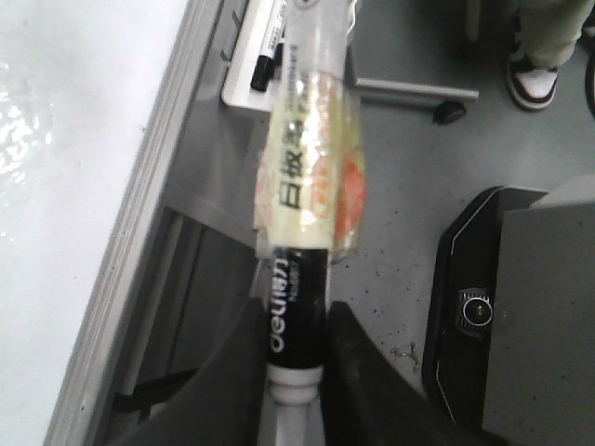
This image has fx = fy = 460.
- Let me know the depth of the speckled grey floor at <409, 214>. Answer in inches. Round it. Leave out the unit.
= 41
- Let me know the depth of point <9, 68>. Answer in inches. Round it. Leave out the unit.
= 9
- Let me know the depth of point <345, 23>. Answer in inches. Round it. Leave out the unit.
= 4
